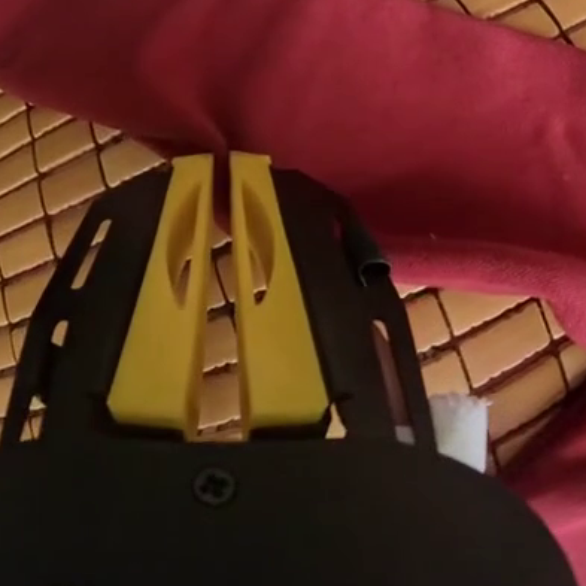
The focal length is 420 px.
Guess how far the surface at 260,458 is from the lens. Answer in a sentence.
The surface at 260,458 has a depth from the camera of 5.7 centimetres.
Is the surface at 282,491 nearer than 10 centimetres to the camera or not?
Yes
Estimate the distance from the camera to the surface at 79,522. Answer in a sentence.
The depth of the surface at 79,522 is 4.8 centimetres.
